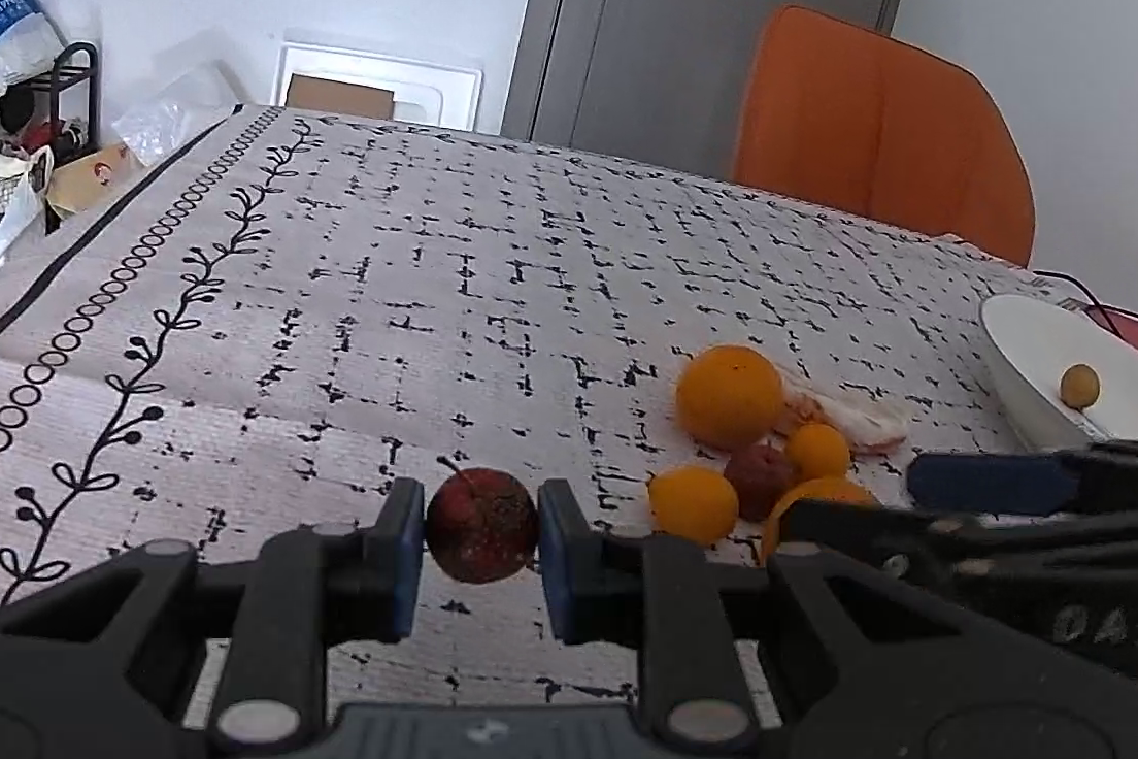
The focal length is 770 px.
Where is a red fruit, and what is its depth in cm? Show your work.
Position in the image: (483, 518)
Edges: (470, 583), (494, 470)
Span in the image = sqrt((494 - 470)**2 + (583 - 470)**2) = 116 px
Actual span ~ 2.1 cm
Distance = focal length * actual span / span in the image = 770 * 2.1 / 116 = 13.9 cm
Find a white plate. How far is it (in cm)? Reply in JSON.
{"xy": [1034, 340], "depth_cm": 37.1}
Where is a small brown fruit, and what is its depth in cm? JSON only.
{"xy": [1079, 388], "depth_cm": 33.7}
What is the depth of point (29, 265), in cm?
28.0
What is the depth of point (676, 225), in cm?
45.3
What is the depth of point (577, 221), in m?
0.43
